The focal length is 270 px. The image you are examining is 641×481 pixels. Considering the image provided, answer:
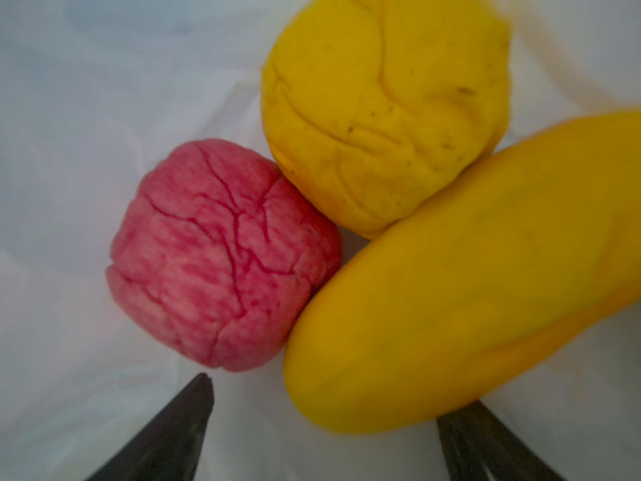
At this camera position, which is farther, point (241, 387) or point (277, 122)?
point (241, 387)

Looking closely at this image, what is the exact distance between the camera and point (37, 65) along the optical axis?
0.256 meters

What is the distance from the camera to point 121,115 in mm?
207

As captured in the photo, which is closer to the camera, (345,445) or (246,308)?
(246,308)

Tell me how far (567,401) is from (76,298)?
0.253 metres

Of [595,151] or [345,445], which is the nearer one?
[595,151]

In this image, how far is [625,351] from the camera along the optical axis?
0.084 meters

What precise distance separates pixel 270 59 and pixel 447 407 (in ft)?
0.317

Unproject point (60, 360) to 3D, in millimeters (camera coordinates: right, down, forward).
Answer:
(-160, 69, 167)

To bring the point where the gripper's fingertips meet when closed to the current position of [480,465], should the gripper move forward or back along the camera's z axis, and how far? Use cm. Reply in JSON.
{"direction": "back", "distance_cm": 2.2}

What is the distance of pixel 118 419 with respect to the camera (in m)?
0.143

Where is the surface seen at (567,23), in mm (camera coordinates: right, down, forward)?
(105, -87, 112)

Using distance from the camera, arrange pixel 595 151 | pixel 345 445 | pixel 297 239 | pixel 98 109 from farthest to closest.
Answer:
pixel 98 109 > pixel 345 445 > pixel 297 239 > pixel 595 151

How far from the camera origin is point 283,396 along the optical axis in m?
0.117

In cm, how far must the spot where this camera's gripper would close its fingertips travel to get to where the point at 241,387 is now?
4.8

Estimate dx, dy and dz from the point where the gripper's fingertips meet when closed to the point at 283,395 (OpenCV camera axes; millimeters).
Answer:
(-15, 14, 22)

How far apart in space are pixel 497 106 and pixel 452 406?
0.217ft

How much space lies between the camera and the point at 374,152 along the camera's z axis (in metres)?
0.060

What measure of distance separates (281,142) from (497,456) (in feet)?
0.298

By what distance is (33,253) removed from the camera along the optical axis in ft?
0.661

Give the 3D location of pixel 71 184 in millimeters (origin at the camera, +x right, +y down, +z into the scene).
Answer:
(-193, -41, 207)

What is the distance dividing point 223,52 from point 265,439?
0.714 feet

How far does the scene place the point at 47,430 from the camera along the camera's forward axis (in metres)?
0.157

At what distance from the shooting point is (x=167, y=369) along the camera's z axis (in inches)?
5.51

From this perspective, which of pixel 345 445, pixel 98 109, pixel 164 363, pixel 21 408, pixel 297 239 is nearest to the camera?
pixel 297 239

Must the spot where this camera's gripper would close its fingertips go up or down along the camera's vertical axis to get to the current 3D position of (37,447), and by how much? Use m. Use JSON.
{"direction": "down", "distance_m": 0.062}

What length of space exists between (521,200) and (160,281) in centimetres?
9.0
